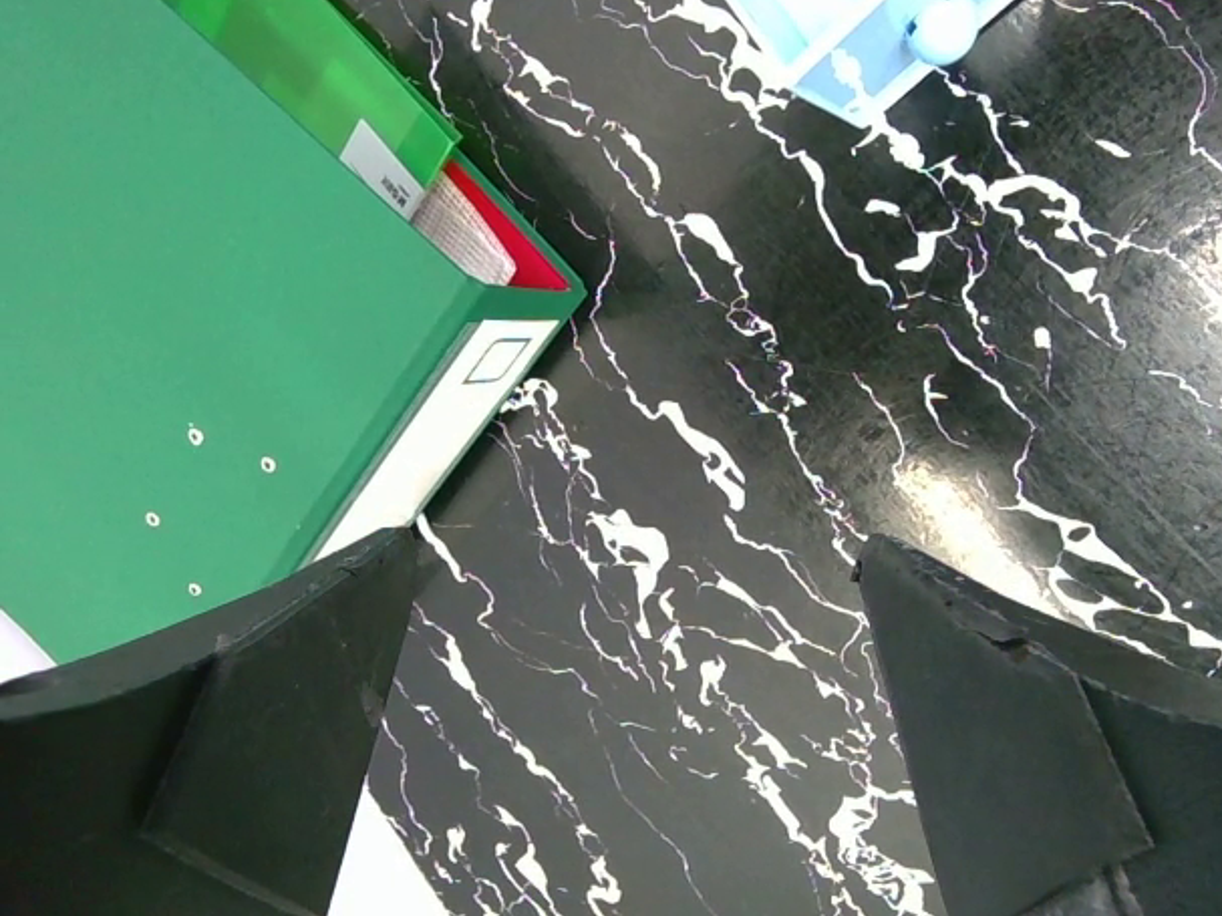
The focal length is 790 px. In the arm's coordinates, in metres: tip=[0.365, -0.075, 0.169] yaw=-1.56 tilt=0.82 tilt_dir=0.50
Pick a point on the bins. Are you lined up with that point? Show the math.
Bins: pixel (856, 15)
Spot straight below the gripper: (831, 437)
Error right in the picture ≈ 0.019 m
Error up in the picture ≈ 0.117 m
Picture right, in the arm's axes = (cos(yaw), sin(yaw)) = (cos(-1.56), sin(-1.56)) = (0.011, -1.000)
Picture up, in the arm's axes = (-sin(yaw), cos(yaw)) = (1.000, 0.011)
Move = error right * picture right + error up * picture up = 0.019 * (0.011, -1.000) + 0.117 * (1.000, 0.011) = (0.117, -0.018) m
New position = tip + move = (0.365, -0.075) + (0.117, -0.018) = (0.482, -0.093) m
Length of the move = sqrt(0.117^2 + (-0.018)^2) = 0.118 m
Lined up (within 0.02 m)? 0.118 >= 0.02, so no
